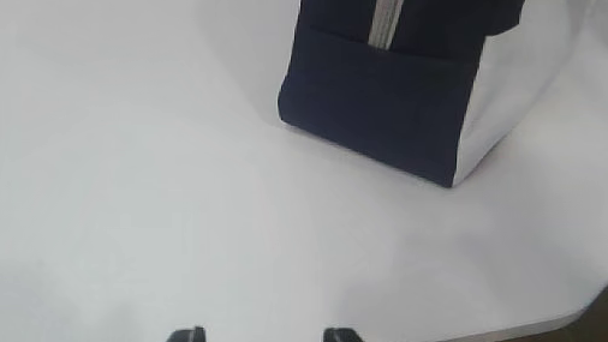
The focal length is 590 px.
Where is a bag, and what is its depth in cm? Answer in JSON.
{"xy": [427, 48], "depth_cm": 32.4}
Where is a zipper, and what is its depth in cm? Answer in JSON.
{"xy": [389, 16], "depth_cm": 31.9}
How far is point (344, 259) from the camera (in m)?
0.368
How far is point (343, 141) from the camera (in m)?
0.406
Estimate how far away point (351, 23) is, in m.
0.334
